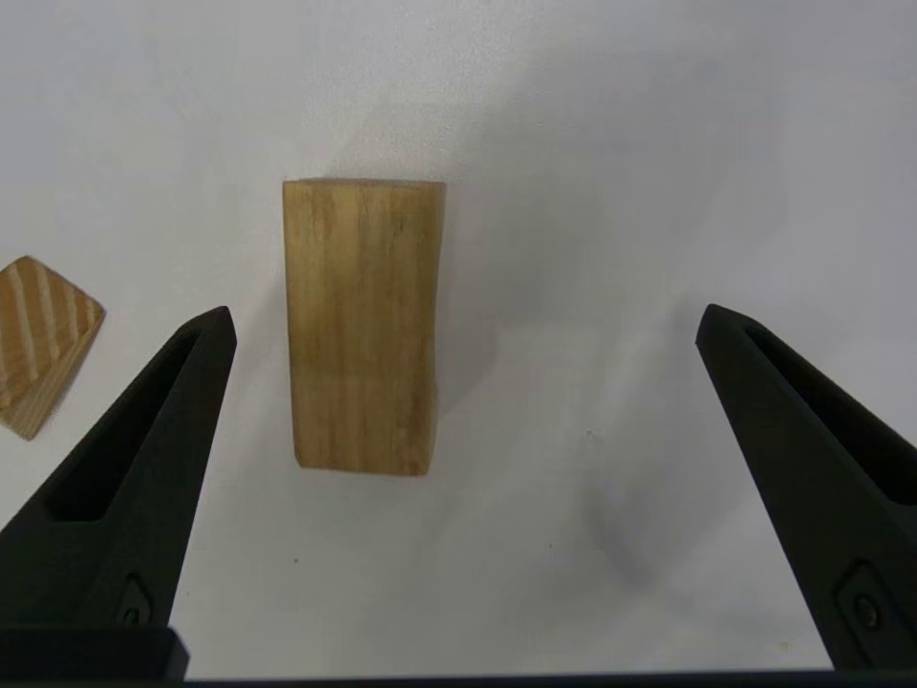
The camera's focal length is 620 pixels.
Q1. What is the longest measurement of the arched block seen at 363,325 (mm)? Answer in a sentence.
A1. The longest measurement of the arched block seen at 363,325 is around 60 millimeters.

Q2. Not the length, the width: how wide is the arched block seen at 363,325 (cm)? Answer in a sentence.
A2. Edge to edge, the arched block seen at 363,325 spans 3.0 centimeters.

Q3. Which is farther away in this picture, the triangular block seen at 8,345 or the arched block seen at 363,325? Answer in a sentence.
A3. Of the triangular block seen at 8,345 and the arched block seen at 363,325, the camera is farther from the triangular block.

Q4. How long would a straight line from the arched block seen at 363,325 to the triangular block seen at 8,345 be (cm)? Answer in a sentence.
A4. The distance separating the arched block seen at 363,325 and the triangular block seen at 8,345 is roughly 9.0 centimeters.

